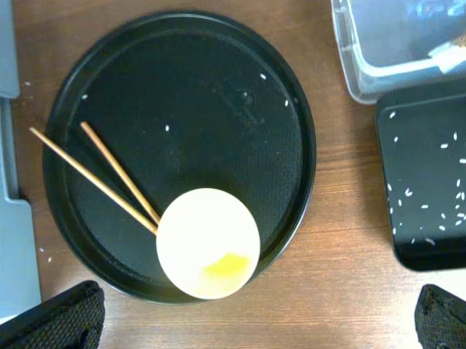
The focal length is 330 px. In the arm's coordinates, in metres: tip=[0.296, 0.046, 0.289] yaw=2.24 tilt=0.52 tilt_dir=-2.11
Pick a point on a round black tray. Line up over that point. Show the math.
Round black tray: at (183, 90)
Spot straight below the gripper: (309, 223)
Offset right in the picture ≈ -0.158 m
Offset up in the picture ≈ 0.167 m
Picture right, in the arm's axes = (cos(yaw), sin(yaw)) = (cos(2.24), sin(2.24)) = (-0.620, 0.784)
Picture up, in the arm's axes = (-sin(yaw), cos(yaw)) = (-0.784, -0.620)
Move = offset right × picture right + offset up × picture up = -0.158 × (-0.620, 0.784) + 0.167 × (-0.784, -0.620) = (-0.033, -0.227) m
Target = tip + move = (0.296, 0.046) + (-0.033, -0.227) = (0.263, -0.181) m
Length of the move = √((-0.033)² + (-0.227)²) = 0.229 m
Lined up before moving (within 0.02 m)? 0.229 ≥ 0.02, so no
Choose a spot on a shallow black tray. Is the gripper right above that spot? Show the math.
Shallow black tray: at (434, 114)
Spot straight below the gripper: (309, 223)
Offset right in the picture ≈ 0.137 m
Offset up in the picture ≈ 0.122 m
Picture right, in the arm's axes = (cos(yaw), sin(yaw)) = (cos(2.24), sin(2.24)) = (-0.620, 0.784)
Picture up, in the arm's axes = (-sin(yaw), cos(yaw)) = (-0.784, -0.620)
Move = offset right × picture right + offset up × picture up = 0.137 × (-0.620, 0.784) + 0.122 × (-0.784, -0.620) = (-0.181, 0.032) m
Target = tip + move = (0.296, 0.046) + (-0.181, 0.032) = (0.115, 0.078) m
Length of the move = √((-0.181)² + 0.032²) = 0.184 m
Lined up (within 0.02 m)? 0.184 ≥ 0.02, so no
